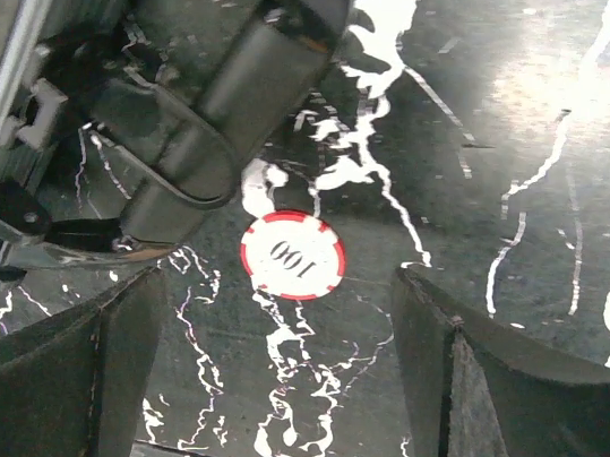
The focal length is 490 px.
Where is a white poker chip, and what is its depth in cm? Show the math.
Location: (291, 247)
Edge pixels: (242, 238), (344, 272)
Size in pixels = sqrt((344 - 242)^2 + (272 - 238)^2) = 108 px
Actual size: about 4.1 cm
Distance = focal length * actual size / size in pixels = 490 * 4.1 / 108 = 18.6 cm
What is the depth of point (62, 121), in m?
0.120
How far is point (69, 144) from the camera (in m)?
0.182
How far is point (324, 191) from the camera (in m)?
0.172
